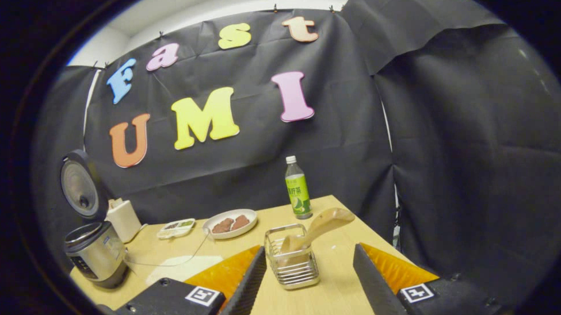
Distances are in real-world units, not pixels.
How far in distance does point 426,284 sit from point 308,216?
0.509m

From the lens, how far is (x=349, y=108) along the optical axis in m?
0.852

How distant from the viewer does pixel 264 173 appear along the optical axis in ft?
2.838

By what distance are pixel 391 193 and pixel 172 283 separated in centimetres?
103.7

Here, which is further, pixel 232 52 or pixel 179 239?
pixel 232 52

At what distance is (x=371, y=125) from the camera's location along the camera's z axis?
835 mm

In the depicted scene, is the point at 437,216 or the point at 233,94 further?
the point at 233,94

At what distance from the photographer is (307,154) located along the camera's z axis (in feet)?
2.839

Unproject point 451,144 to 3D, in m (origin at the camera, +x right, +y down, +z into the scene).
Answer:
(0.617, -0.079, 0.462)

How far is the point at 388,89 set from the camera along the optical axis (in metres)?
0.735

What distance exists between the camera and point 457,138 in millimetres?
426

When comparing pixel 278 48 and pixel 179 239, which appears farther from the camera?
pixel 278 48

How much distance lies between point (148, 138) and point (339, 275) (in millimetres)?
1043

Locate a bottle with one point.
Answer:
(297, 188)

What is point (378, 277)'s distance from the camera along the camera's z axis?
72mm

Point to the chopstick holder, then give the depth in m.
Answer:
[292,264], 0.237 m

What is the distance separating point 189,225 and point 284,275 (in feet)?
1.744

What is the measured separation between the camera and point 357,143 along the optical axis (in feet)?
2.778

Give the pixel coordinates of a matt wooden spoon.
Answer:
[322, 225]

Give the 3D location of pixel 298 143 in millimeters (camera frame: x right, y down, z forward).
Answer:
(85, -72, 866)
